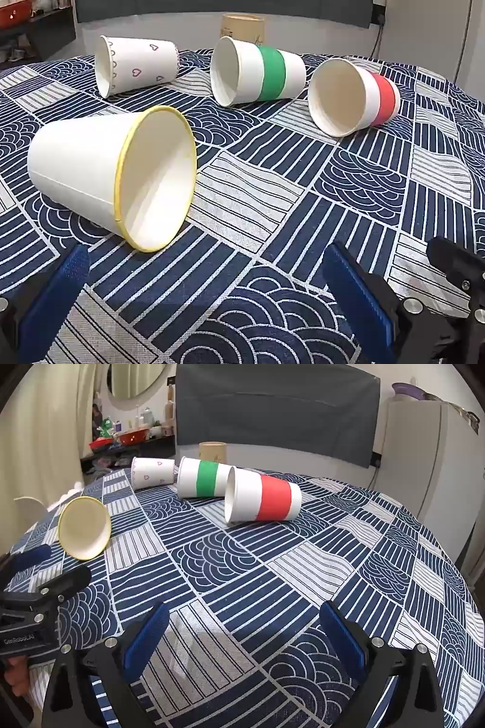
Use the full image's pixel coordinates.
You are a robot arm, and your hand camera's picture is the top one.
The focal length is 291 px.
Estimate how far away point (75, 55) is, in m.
0.996
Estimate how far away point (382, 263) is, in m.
0.144
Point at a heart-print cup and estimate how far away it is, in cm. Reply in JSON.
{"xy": [137, 66], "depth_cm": 30.2}
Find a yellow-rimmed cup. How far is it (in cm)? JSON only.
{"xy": [111, 177], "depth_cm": 11.7}
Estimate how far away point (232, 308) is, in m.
0.129
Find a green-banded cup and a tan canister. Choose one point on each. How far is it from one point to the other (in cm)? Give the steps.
Green-banded cup: at (255, 71), depth ≈ 26.7 cm
Tan canister: at (243, 26), depth ≈ 30.5 cm
Difference across the image ≈ 6.8 cm
Depth difference = 30.5 − 26.7 = 3.8 cm
Total distance = √(difference across the image² + depth difference²) = √(6.8² + 3.8²) = 7.8 cm
